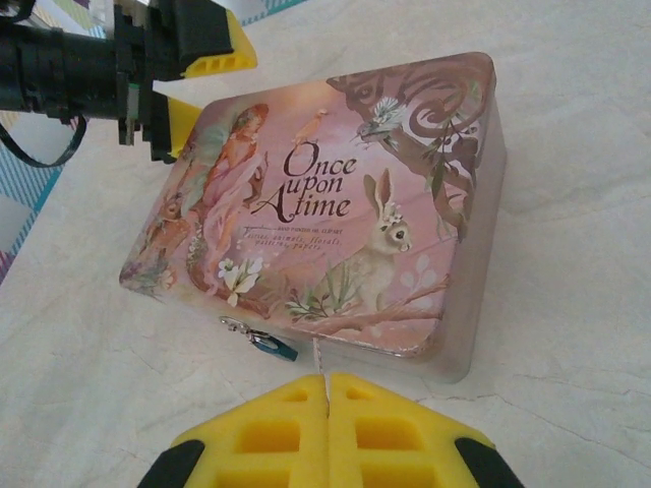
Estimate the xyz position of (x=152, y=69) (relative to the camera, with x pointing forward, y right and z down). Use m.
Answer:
(0.261, -0.111, -0.116)

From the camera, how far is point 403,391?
25.1cm

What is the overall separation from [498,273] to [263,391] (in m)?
0.19

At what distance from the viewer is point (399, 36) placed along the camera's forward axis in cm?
39.9

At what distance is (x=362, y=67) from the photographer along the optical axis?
16.00 inches

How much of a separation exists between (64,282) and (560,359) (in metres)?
0.55

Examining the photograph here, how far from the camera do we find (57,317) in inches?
19.11

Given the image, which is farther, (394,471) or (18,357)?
(18,357)

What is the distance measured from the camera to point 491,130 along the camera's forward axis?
223mm

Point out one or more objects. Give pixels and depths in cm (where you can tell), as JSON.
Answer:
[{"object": "key", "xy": [317, 358]}, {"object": "small blue padlock", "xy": [273, 349], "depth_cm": 27.2}, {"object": "pink picture tin", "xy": [336, 194], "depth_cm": 23.3}]

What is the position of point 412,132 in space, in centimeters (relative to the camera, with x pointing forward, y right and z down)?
(22.5, 5.2, -6.4)

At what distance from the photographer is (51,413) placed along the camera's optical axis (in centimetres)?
41.1

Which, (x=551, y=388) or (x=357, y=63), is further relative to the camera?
(x=357, y=63)

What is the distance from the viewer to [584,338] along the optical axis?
0.706ft

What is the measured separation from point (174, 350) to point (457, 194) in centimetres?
28.7

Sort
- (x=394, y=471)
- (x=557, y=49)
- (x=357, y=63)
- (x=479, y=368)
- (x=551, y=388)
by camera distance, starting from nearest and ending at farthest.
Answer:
(x=394, y=471)
(x=551, y=388)
(x=479, y=368)
(x=557, y=49)
(x=357, y=63)

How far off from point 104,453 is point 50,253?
343 mm

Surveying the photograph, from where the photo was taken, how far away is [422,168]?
0.694 feet
